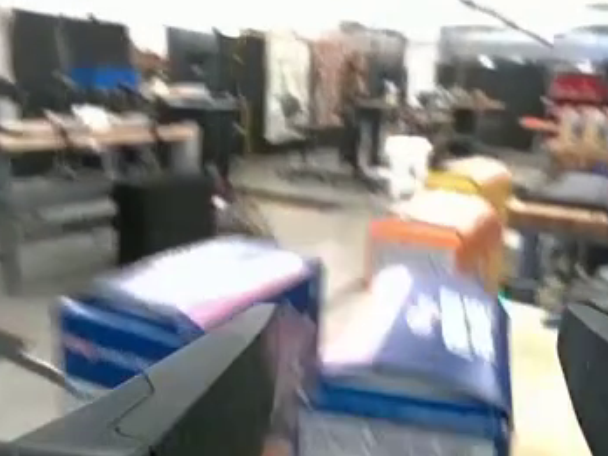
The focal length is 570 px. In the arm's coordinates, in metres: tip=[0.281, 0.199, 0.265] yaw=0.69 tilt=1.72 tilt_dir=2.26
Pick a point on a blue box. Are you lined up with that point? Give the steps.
Blue box: at (404, 420)
Where the gripper would land if lowered vertically: (426, 365)
Gap right in the picture: about -0.004 m
Gap up in the picture: about -0.005 m
Picture right, in the arm's axes = (cos(yaw), sin(yaw)) = (cos(0.69), sin(0.69)) = (0.771, 0.637)
Picture up, in the arm's axes = (-sin(yaw), cos(yaw)) = (-0.637, 0.771)
Move = gap right * picture right + gap up * picture up = -0.004 * (0.771, 0.637) + (-0.005) * (-0.637, 0.771) = (0.000, -0.006) m
Goal = tip + move = (0.281, 0.199) + (0.000, -0.006) = (0.281, 0.193) m
Distance to move = sqrt(0.000^2 + (-0.006)^2) = 0.006 m
Lined up (within 0.02 m)? 0.006 < 0.02, so yes
